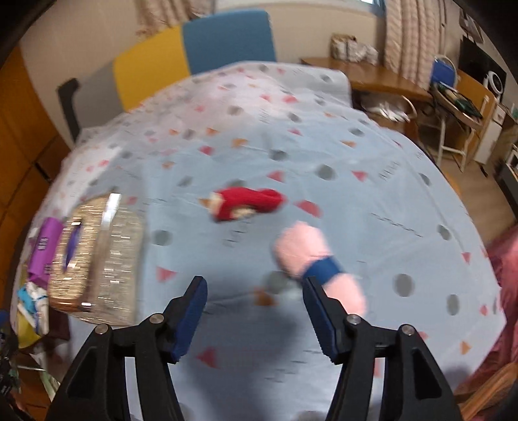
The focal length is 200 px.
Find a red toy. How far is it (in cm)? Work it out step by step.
Location: (246, 202)
Edges: (239, 186), (246, 216)
Size in pixels = sqrt((246 - 239)^2 + (216 - 186)^2) = 31 px
Real size ≈ 4.3 cm
Distance from the camera = focal length * real size / size in pixels = 200 * 4.3 / 31 = 27.7 cm
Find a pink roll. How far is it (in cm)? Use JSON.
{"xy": [311, 259], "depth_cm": 20.0}
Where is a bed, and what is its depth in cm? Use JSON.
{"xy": [259, 146], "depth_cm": 35.6}
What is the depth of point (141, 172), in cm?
38.3
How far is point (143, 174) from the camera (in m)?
0.375
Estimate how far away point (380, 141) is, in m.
0.338
